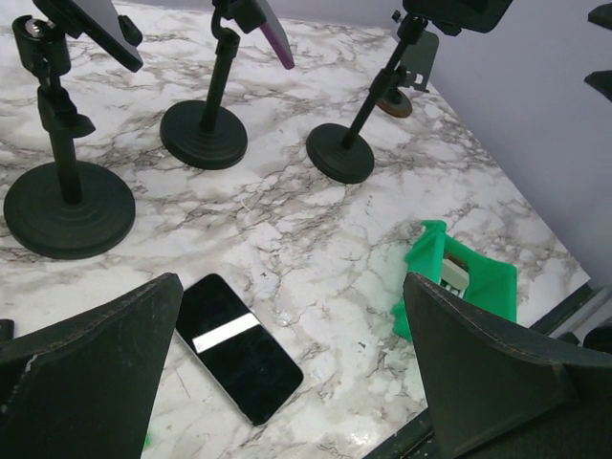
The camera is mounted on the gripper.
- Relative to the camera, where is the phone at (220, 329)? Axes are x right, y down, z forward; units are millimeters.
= (-87, 93, 365)
